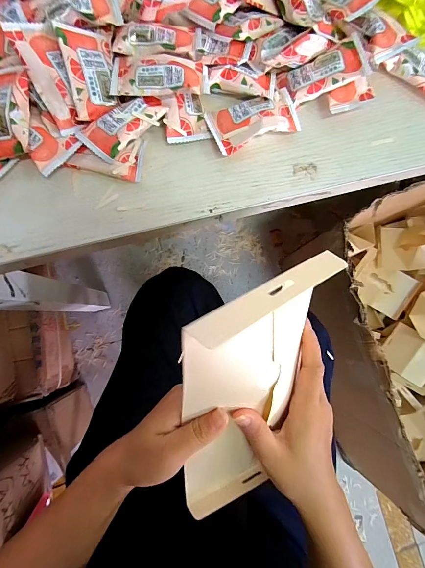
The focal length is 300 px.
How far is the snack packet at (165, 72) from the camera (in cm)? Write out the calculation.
Edges: (111, 77), (207, 73)
Actual size ~ 7.4 cm
Size in pixels = sqrt((207 - 111)**2 + (77 - 73)**2) = 96 px
Distance from the camera = focal length * actual size / size in pixels = 300 * 7.4 / 96 = 23.1 cm
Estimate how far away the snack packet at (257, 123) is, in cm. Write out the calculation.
Edges: (211, 136), (294, 107)
Actual size ~ 7.4 cm
Size in pixels = sqrt((294 - 211)**2 + (136 - 107)**2) = 88 px
Distance from the camera = focal length * actual size / size in pixels = 300 * 7.4 / 88 = 25.2 cm
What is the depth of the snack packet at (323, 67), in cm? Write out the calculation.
Edges: (278, 88), (362, 43)
Actual size ~ 7.9 cm
Size in pixels = sqrt((362 - 278)**2 + (88 - 43)**2) = 95 px
Distance from the camera = focal length * actual size / size in pixels = 300 * 7.9 / 95 = 24.9 cm
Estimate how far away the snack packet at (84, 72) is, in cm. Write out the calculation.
Edges: (62, 23), (89, 122)
Actual size ~ 7.7 cm
Size in pixels = sqrt((89 - 62)**2 + (122 - 23)**2) = 103 px
Distance from the camera = focal length * actual size / size in pixels = 300 * 7.7 / 103 = 22.4 cm
